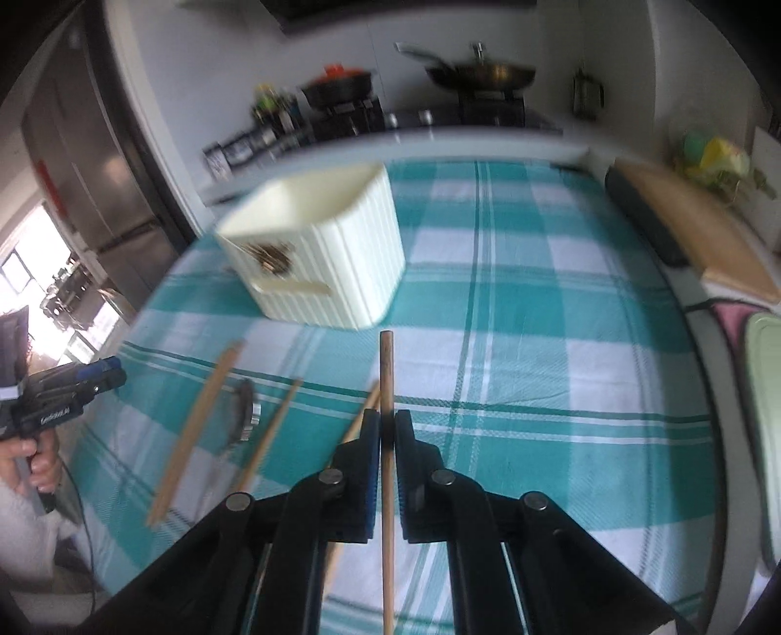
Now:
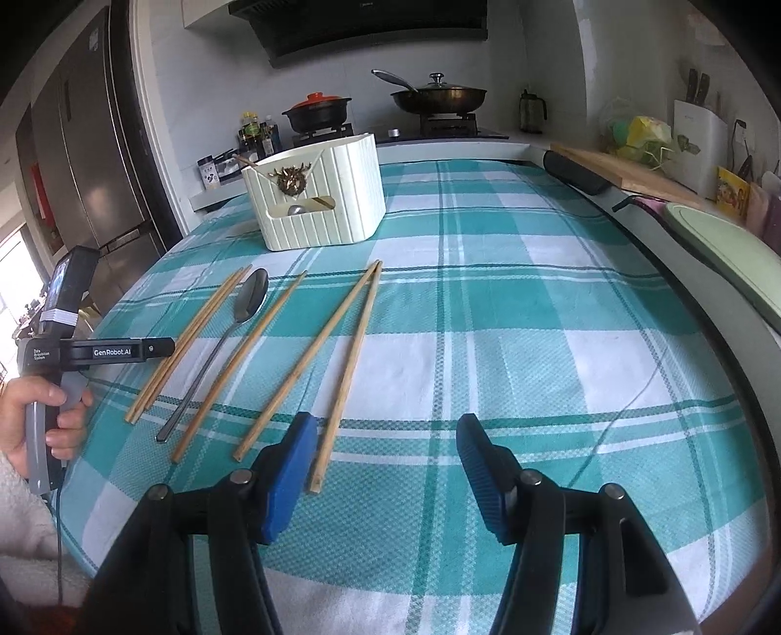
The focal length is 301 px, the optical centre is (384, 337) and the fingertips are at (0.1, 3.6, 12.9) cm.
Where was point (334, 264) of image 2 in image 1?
[334, 371]
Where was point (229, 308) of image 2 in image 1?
[221, 414]
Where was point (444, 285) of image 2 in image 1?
[452, 443]
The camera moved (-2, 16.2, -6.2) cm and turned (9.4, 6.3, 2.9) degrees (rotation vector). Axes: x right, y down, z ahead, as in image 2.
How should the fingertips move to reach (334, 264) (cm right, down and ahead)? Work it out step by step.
In image 1: (334, 371)
Lens distortion: small
With the camera's turn undone = (334, 371) rotated by (-9.4, -6.3, -2.9) degrees = (300, 428)
Parallax in y = 428 - 264 = 164 px
Pixels from centre = 428 - 337 = 91 px
Depth = (focal length · move down - pixels from centre · move ahead) / parallax = (301 · 16.2 - 91 · (-6.2)) / 164 = (4876.2 - (-564.2)) / 164 = 5440.4 / 164 = 33.2 cm
Right of the camera ≈ -5.7 cm
Down from the camera ≈ -8.3 cm
Offset = (right, down, depth) - fingertips = (-5.7, -8.3, 33.2) - (0.1, 3.6, 12.9) = (-5.8, -11.9, 20.3) cm
Between the fingers? no
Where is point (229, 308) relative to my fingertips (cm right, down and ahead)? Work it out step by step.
In image 1: (221, 414)
Lens distortion: too large to triangulate
Depth by eye ≈ 29.9 cm
Right of the camera ≈ -17.2 cm
Down from the camera ≈ -3.2 cm
Offset = (right, down, depth) - fingertips = (-17.2, -3.2, 29.9) - (0.1, 3.6, 12.9) = (-17.3, -6.8, 17.0) cm
Between the fingers? no
